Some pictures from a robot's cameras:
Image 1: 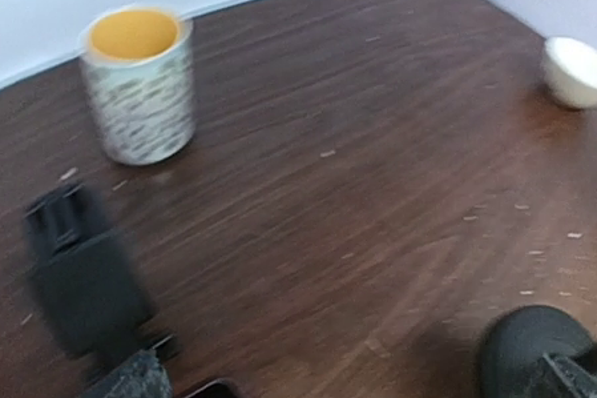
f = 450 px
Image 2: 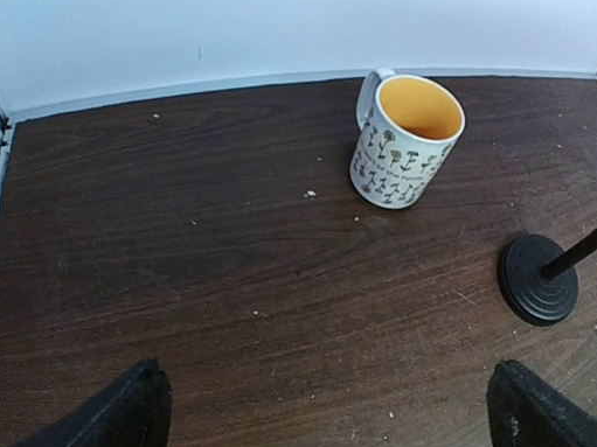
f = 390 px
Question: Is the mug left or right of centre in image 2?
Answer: right

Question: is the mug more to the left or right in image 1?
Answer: left

